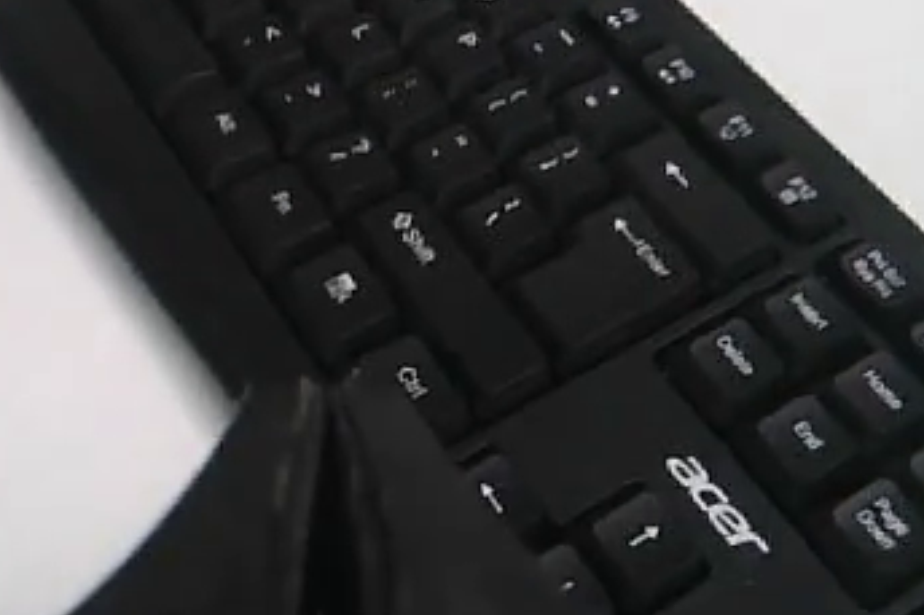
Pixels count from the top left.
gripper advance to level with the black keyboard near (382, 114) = 172 mm
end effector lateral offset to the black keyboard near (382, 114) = 17 mm to the right
